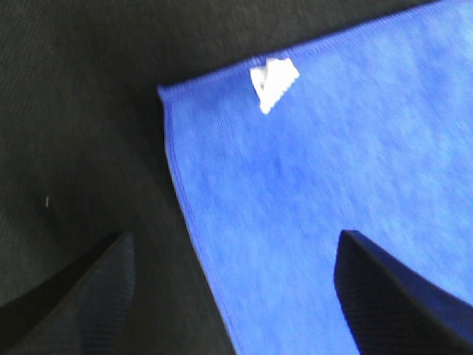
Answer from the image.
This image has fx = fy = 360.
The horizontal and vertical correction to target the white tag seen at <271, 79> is 2.1 cm to the right and 4.4 cm up.
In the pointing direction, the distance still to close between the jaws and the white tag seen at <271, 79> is 10.0 cm.
